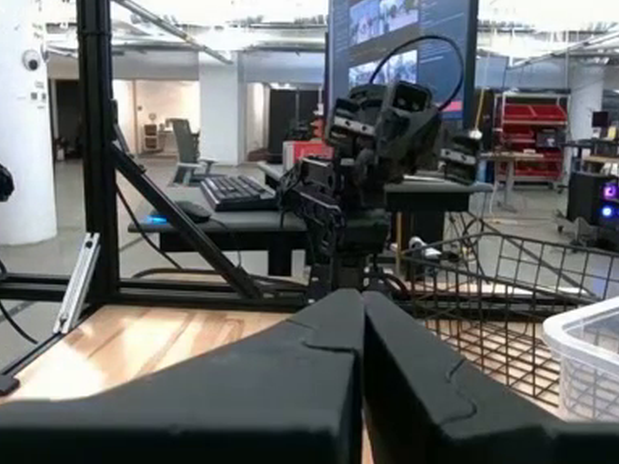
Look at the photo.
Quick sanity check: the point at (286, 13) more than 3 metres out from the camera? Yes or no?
Yes.

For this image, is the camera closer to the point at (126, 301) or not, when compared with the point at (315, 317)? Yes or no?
No.

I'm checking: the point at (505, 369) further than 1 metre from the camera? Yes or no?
No.

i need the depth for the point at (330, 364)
0.071 metres.

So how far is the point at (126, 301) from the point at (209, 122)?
4.694 metres.

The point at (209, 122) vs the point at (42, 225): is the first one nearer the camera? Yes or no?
No.

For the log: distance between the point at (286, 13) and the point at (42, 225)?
3.042 metres.

